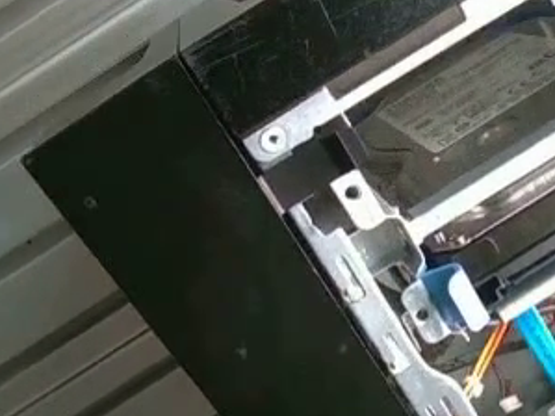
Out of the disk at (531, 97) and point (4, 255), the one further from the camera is point (4, 255).
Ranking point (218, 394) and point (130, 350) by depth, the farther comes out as point (130, 350).
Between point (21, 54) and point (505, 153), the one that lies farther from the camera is point (21, 54).
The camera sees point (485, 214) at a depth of 178 mm.
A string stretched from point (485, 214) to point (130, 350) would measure 211 mm.
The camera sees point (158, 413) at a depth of 351 mm.
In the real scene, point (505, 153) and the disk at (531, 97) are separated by 51 mm, point to point.
